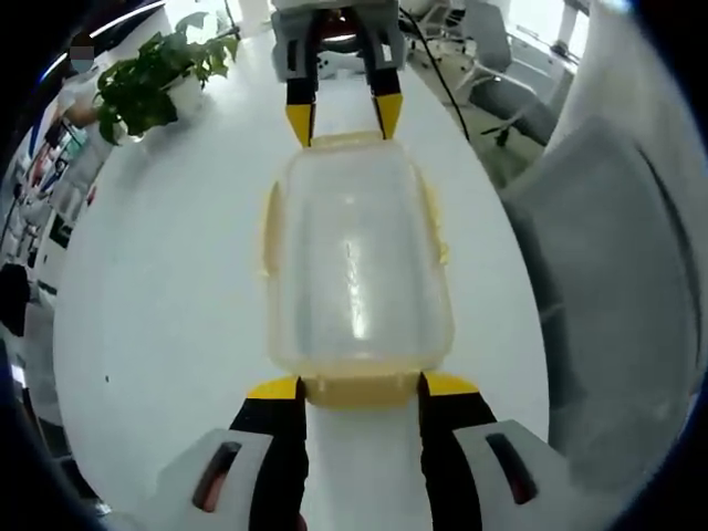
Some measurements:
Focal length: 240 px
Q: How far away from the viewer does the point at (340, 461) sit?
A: The point at (340, 461) sits about 148mm away.
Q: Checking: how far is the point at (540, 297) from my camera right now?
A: 209mm or so.
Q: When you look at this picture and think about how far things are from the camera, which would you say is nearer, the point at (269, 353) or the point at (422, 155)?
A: The closer one is the point at (269, 353).
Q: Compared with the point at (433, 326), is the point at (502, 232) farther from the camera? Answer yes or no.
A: yes
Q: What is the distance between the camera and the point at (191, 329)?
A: Estimated at 196mm.
